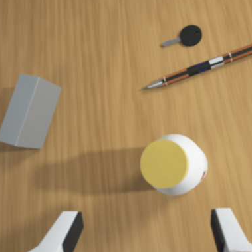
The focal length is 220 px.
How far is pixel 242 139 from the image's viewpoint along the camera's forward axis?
213 millimetres

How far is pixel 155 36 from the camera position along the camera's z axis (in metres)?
0.274

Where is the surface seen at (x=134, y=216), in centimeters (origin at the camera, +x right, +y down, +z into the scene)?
(1.1, 9.7, 24.5)

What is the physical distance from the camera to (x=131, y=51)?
0.930 feet

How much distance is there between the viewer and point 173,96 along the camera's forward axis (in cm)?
25.1

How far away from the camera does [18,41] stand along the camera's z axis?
359 millimetres

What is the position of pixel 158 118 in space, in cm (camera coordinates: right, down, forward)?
(3.9, -0.8, 25.4)

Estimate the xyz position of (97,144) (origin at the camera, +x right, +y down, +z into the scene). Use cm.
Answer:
(-3.1, 2.2, 27.8)

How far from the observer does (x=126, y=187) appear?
25.4cm

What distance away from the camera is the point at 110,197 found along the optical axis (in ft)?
0.853

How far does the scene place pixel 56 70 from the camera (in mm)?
323

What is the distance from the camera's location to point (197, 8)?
0.259m
